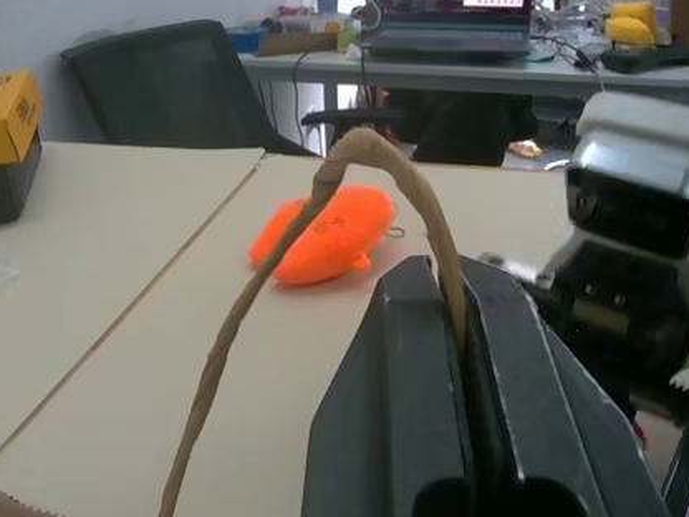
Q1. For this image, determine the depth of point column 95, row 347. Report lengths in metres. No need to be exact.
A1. 0.46 m.

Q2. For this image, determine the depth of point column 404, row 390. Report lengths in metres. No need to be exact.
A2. 0.06 m.

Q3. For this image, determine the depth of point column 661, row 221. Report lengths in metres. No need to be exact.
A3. 0.21 m.

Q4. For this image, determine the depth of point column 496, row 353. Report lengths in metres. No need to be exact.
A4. 0.07 m.

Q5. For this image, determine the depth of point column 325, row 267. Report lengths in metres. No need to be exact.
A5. 0.49 m.

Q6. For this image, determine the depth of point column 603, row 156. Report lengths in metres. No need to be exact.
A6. 0.21 m.

